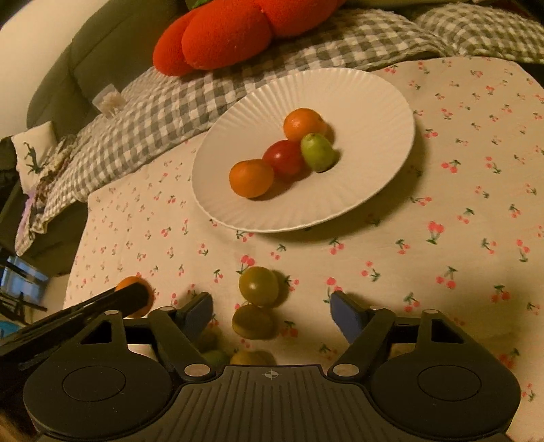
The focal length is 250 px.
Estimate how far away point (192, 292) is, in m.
0.225
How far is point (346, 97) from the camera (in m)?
0.227
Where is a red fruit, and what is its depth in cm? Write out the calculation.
Position in the image: (284, 155)
Endpoints: (273, 143), (299, 172)
Size in the image = sqrt((299 - 273)**2 + (172 - 143)**2) = 39 px
Real size ~ 3.5 cm
Distance = focal length * real size / size in the image = 250 * 3.5 / 39 = 22.4 cm
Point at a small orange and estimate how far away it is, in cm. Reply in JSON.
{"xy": [303, 121], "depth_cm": 21.3}
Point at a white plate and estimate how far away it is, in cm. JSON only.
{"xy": [371, 118], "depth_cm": 20.5}
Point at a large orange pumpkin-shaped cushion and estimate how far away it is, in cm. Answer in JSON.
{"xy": [227, 33], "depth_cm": 24.5}
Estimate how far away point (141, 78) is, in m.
0.627
